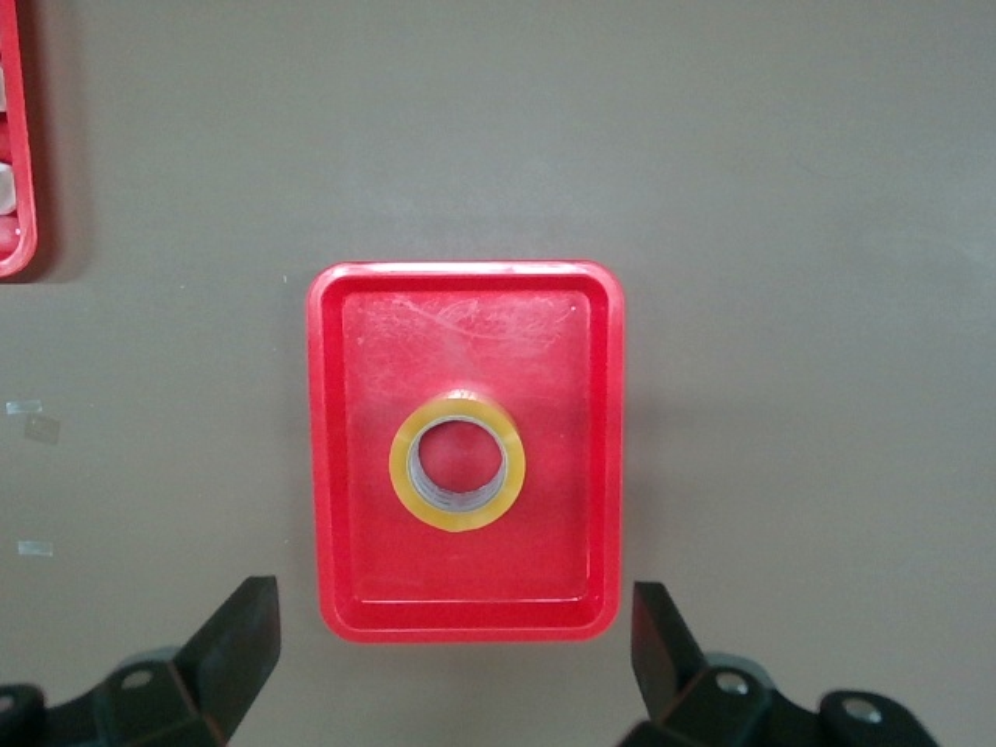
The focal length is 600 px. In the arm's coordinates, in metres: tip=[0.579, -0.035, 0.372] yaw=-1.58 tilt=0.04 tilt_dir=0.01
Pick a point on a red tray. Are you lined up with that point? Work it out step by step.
Red tray: at (523, 335)
Spot straight below the gripper: (485, 418)
Gap right in the image: about 0.034 m
Gap up in the image: about 0.067 m
Image right, in the arm's axes = (cos(yaw), sin(yaw)) = (cos(-1.58), sin(-1.58)) = (-0.009, -1.000)
Image up, in the arm's axes = (-sin(yaw), cos(yaw)) = (1.000, -0.009)
Move = gap right * image right + gap up * image up = 0.034 * (-0.009, -1.000) + 0.067 * (1.000, -0.009) = (0.067, -0.035) m
Goal = tip + move = (0.579, -0.035) + (0.067, -0.035) = (0.646, -0.070) m
Distance to move = sqrt(0.067^2 + (-0.035)^2) = 0.076 m
Lined up (within 0.02 m)? 0.076 >= 0.02, so no
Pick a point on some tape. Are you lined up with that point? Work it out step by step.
Tape: at (444, 509)
Spot straight below the gripper: (485, 418)
Gap right in the image: about -0.035 m
Gap up in the image: about -0.075 m
Image right, in the arm's axes = (cos(yaw), sin(yaw)) = (cos(-1.58), sin(-1.58)) = (-0.009, -1.000)
Image up, in the arm's axes = (-sin(yaw), cos(yaw)) = (1.000, -0.009)
Move = gap right * image right + gap up * image up = -0.035 * (-0.009, -1.000) + (-0.075) * (1.000, -0.009) = (-0.075, 0.036) m
Goal = tip + move = (0.579, -0.035) + (-0.075, 0.036) = (0.504, 0.001) m
Distance to move = sqrt((-0.075)^2 + 0.036^2) = 0.083 m
Lined up (within 0.02 m)? 0.083 >= 0.02, so no
